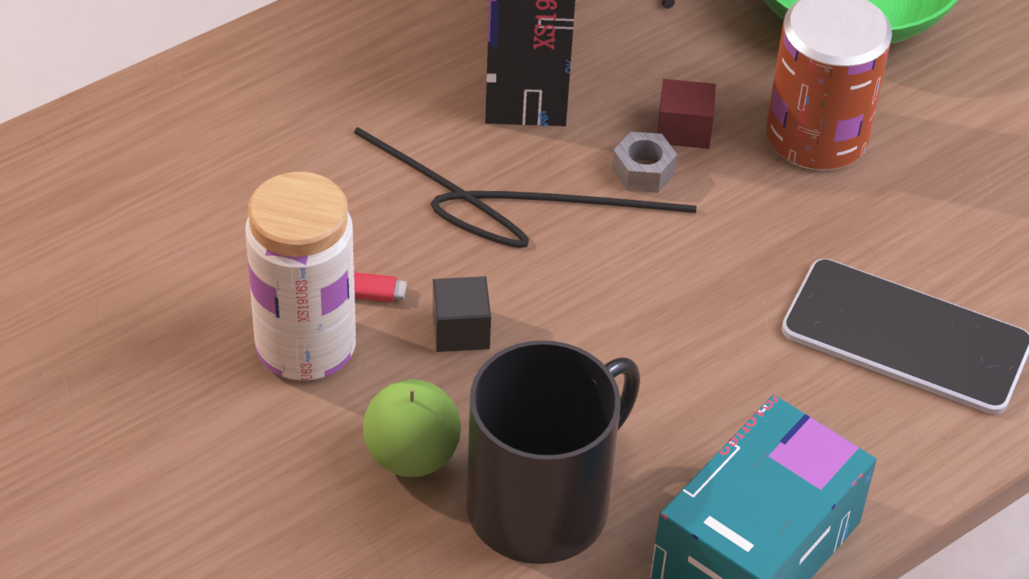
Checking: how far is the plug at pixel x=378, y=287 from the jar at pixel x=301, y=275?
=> My estimate is 0.13 m.
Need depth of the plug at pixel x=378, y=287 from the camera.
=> Close to 1.49 m.
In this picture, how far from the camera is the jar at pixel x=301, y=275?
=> Roughly 1.36 m.
